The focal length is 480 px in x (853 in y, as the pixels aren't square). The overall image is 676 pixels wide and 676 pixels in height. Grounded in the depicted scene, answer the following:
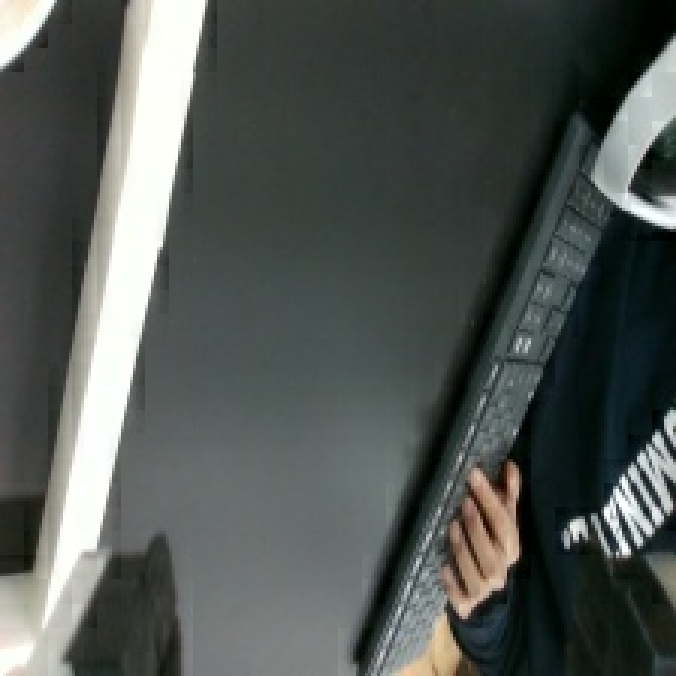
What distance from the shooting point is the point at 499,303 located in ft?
1.549

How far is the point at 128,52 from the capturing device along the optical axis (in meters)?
0.208

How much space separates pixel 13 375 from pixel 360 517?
313 millimetres

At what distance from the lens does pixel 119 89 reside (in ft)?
0.707

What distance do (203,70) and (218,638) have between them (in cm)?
28.6

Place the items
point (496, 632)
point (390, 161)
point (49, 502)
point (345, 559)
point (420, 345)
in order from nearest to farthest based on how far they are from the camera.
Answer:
point (49, 502) → point (390, 161) → point (420, 345) → point (345, 559) → point (496, 632)

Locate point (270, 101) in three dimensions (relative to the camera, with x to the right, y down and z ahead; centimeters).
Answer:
(-4.1, -7.3, 26.6)

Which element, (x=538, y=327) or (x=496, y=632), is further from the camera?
(x=496, y=632)

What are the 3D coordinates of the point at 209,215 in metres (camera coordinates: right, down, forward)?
(-0.075, -0.037, 0.269)

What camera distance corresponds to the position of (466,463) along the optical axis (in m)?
0.522

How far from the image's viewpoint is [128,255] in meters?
0.216

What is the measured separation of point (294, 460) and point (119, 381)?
17.4 centimetres

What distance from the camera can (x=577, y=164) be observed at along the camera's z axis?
17.26 inches

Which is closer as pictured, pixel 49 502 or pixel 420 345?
pixel 49 502

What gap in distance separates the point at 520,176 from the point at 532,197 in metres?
0.030

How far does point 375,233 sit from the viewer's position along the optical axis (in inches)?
13.73

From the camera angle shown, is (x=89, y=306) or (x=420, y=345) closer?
(x=89, y=306)

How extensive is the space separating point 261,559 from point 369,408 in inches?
4.67

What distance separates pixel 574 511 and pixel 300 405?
431 mm

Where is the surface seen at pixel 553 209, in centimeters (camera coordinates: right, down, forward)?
(19.5, -6.4, 44.4)

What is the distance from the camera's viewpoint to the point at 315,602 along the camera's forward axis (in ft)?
1.592

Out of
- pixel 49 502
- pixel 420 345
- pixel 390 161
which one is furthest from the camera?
pixel 420 345

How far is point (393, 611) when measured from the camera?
22.01 inches
